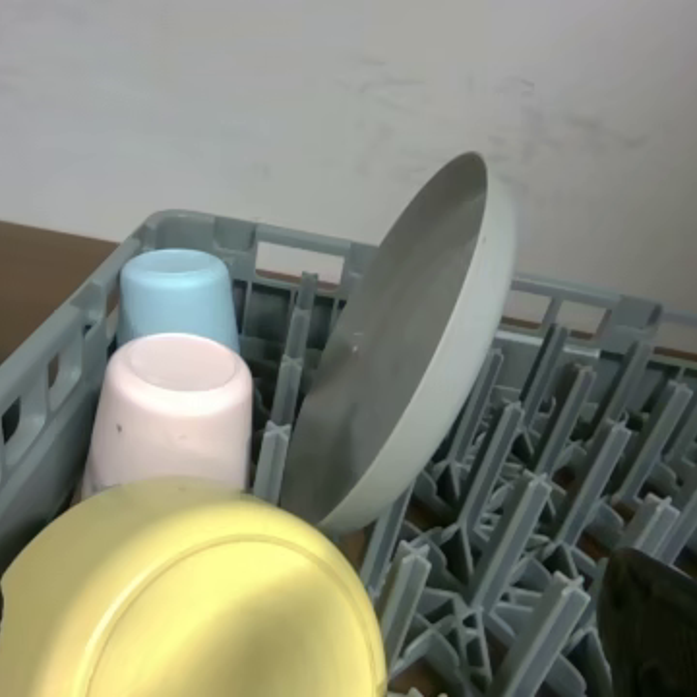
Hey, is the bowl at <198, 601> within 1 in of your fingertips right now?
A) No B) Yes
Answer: A)
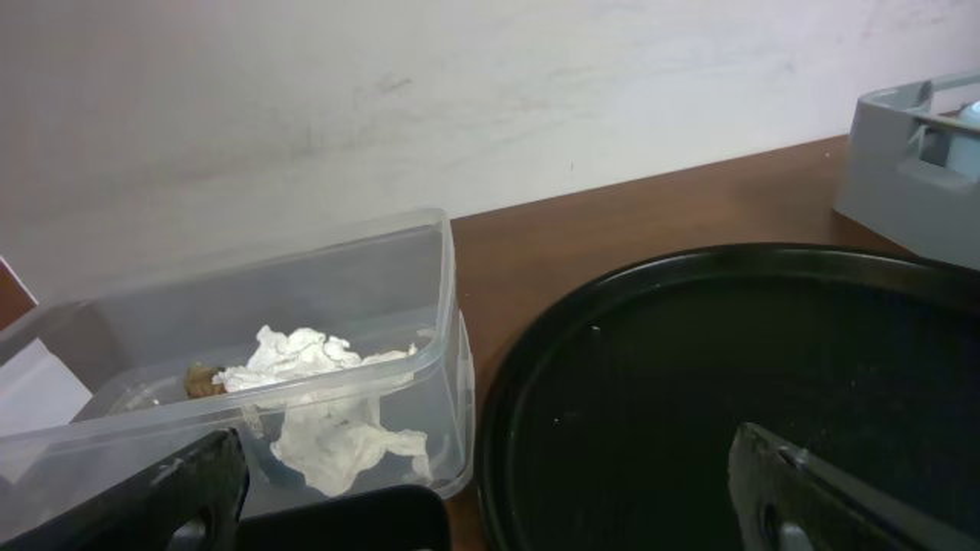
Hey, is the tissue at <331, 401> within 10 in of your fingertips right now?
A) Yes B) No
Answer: A)
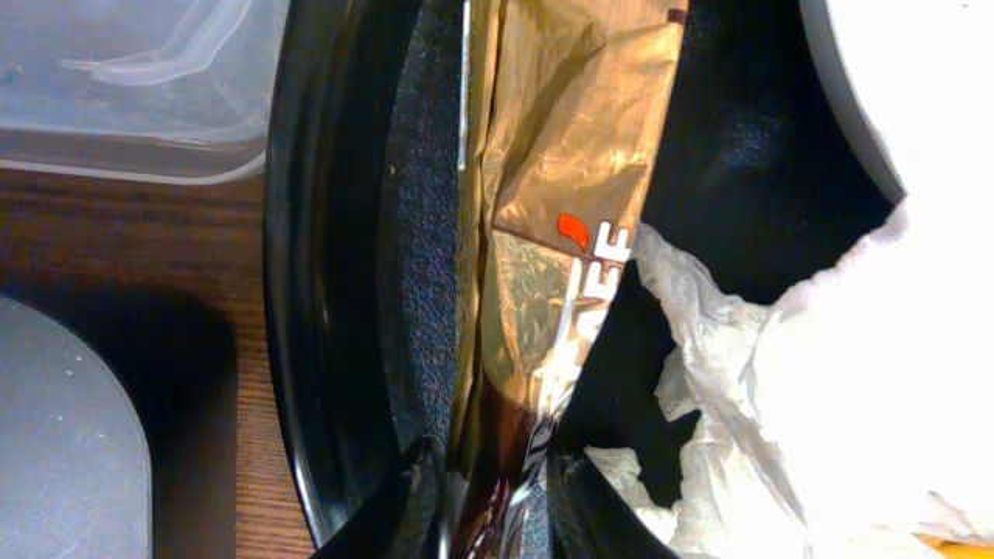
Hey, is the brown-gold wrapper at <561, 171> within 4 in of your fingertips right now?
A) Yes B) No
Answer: A)
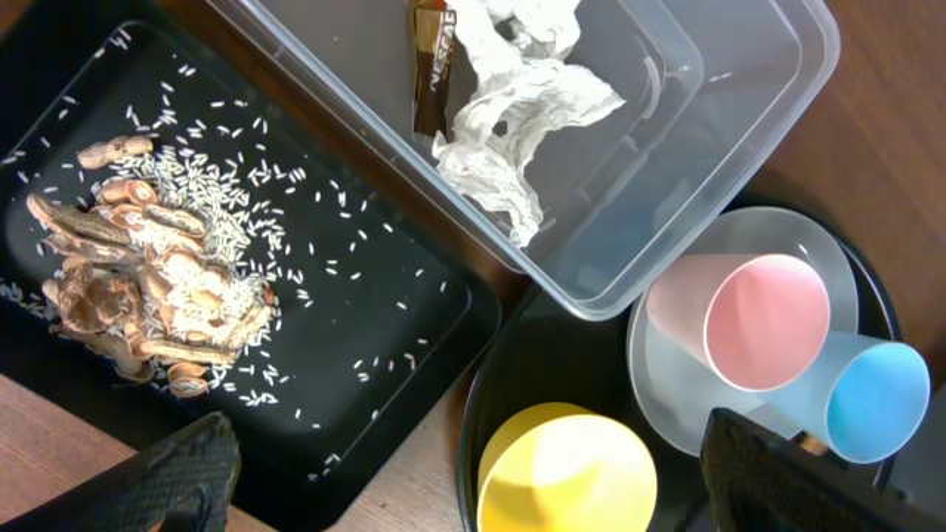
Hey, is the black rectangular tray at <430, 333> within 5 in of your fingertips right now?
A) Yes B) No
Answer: B)
